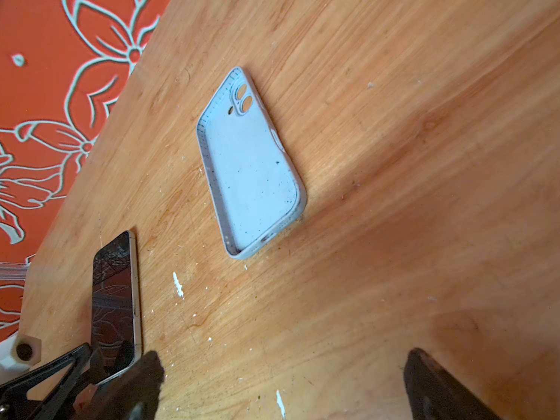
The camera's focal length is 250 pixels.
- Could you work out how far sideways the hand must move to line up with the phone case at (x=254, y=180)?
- In the left-right direction, the phone case at (x=254, y=180) is displaced from the claw by 2 cm to the left.
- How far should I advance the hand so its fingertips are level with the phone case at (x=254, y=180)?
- In the gripper's forward direction, the gap from the tips to the phone case at (x=254, y=180) measures 12 cm.
